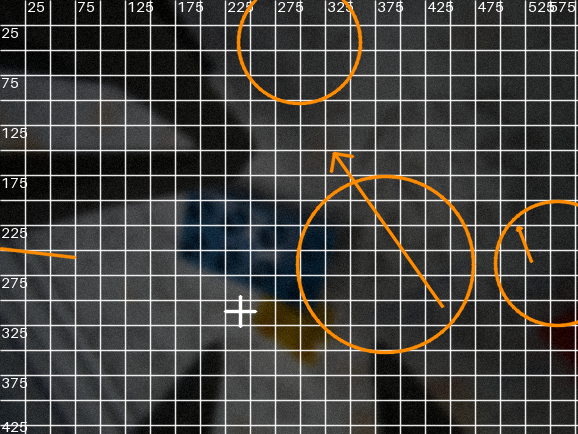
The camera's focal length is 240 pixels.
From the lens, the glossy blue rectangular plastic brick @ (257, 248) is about 99mm away.
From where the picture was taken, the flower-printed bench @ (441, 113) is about 90mm away.
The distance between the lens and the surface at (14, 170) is 45mm.
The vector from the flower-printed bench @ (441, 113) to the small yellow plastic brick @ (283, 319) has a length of 98mm.
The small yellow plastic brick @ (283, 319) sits 101mm from the camera.
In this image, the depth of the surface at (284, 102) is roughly 105mm.
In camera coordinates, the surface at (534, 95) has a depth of 82mm.
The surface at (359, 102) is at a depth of 97mm.
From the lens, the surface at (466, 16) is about 83mm away.
